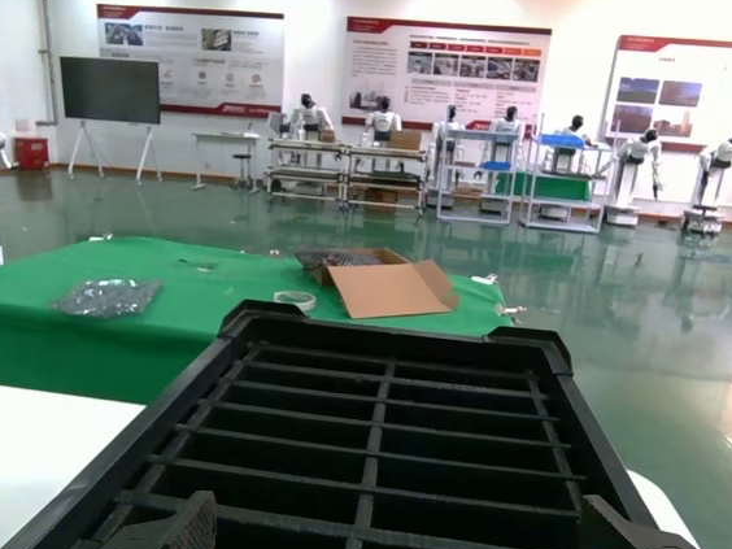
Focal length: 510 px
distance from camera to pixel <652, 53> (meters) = 5.79
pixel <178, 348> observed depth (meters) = 0.82
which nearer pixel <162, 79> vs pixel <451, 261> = pixel <451, 261>
